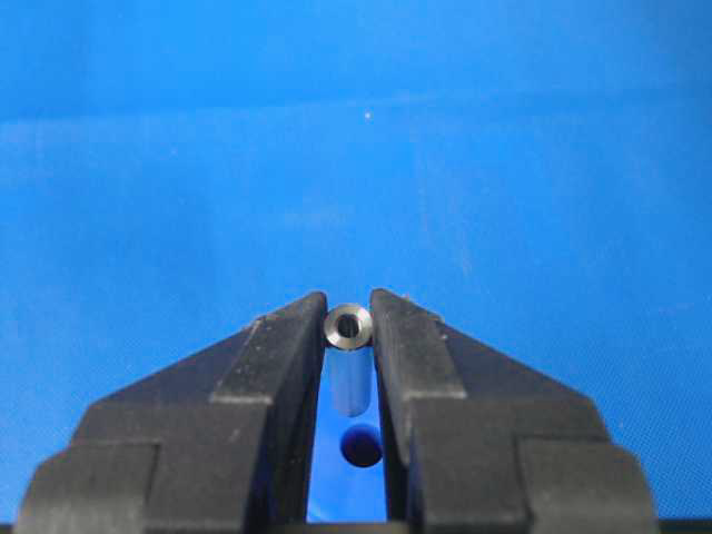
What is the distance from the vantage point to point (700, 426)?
26.2 centimetres

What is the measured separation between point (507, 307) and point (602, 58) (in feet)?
0.488

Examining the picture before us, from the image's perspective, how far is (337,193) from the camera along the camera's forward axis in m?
0.313

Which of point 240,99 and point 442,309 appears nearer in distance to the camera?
point 442,309

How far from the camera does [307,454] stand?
0.438 ft

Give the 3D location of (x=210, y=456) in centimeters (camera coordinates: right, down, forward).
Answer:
(-1.6, 2.0, 8.1)

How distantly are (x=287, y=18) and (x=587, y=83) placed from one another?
0.152 m

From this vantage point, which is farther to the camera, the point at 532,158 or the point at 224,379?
the point at 532,158

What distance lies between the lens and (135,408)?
91 millimetres

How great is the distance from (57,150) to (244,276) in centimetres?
10.9

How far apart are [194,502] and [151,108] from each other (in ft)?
0.945

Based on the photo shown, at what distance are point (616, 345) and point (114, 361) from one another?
0.192 meters

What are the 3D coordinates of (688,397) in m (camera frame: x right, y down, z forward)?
(0.125, 0.045, 0.268)

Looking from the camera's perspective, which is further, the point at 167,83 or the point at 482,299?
the point at 167,83

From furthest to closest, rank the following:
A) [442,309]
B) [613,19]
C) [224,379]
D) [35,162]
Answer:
[613,19]
[35,162]
[442,309]
[224,379]

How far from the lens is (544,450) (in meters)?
0.080

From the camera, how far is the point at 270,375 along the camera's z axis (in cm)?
10.4

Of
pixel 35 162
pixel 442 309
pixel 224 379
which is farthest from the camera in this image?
pixel 35 162

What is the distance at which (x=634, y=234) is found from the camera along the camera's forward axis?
30.3cm

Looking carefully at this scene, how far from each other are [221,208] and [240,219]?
10 millimetres

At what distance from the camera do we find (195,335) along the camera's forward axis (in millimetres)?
279

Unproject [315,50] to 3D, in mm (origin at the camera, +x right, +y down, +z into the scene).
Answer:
(-18, -111, 355)

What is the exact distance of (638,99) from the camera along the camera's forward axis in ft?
1.113
